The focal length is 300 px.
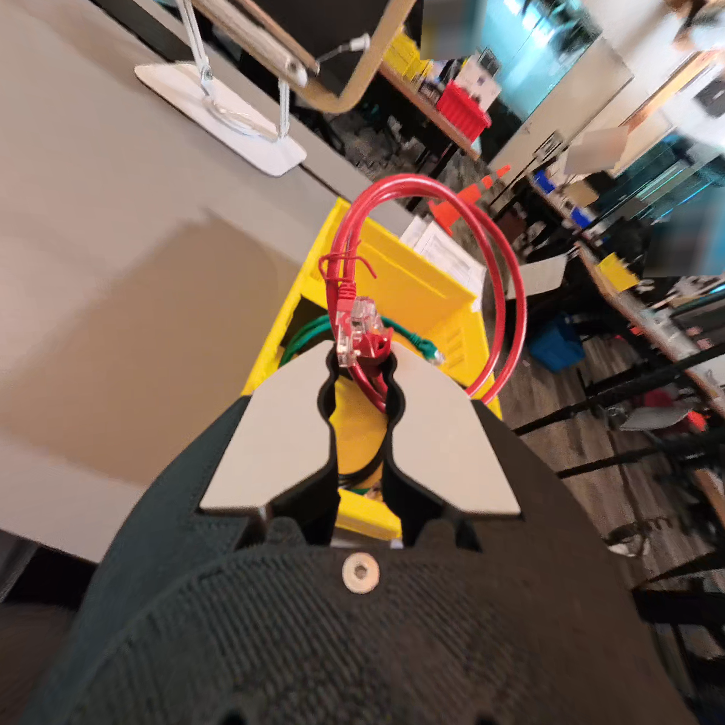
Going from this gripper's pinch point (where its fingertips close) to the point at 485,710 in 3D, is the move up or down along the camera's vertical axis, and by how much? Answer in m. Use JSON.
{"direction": "down", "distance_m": 0.051}

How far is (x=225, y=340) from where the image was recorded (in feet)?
0.936

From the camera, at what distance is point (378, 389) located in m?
0.143

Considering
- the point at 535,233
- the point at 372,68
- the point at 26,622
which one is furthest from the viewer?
the point at 535,233

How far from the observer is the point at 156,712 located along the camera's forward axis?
0.037m

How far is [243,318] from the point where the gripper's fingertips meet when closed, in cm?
20.7

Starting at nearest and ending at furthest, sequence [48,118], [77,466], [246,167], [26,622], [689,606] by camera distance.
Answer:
1. [26,622]
2. [77,466]
3. [48,118]
4. [246,167]
5. [689,606]

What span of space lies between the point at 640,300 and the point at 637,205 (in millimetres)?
3439

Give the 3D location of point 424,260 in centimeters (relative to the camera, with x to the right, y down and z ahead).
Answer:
(7.6, -12.4, 37.1)

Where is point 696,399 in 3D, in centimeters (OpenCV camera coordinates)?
(248.4, 27.7, 226.2)

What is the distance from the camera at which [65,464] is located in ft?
0.603

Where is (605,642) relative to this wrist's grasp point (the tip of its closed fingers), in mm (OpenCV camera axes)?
(37, 50, -99)

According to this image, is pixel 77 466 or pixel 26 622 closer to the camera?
pixel 26 622

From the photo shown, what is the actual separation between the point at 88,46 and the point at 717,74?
7825 millimetres

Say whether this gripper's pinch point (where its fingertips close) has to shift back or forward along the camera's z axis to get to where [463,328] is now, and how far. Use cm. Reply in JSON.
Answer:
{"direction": "forward", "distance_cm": 24.0}

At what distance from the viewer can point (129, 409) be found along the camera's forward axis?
0.216m

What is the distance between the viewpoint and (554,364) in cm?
253.6

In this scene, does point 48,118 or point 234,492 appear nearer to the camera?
point 234,492

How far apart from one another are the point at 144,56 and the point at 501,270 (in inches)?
139.04

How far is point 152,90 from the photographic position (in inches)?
16.62

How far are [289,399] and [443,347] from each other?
0.331 metres

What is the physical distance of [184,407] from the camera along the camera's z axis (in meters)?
0.236

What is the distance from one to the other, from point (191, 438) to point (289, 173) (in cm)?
46.6

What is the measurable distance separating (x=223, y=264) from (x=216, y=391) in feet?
0.503

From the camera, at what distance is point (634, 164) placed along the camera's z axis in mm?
4992

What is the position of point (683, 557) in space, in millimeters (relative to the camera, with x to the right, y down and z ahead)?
(2232, 1353, 2114)

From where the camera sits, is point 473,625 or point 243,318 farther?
point 243,318
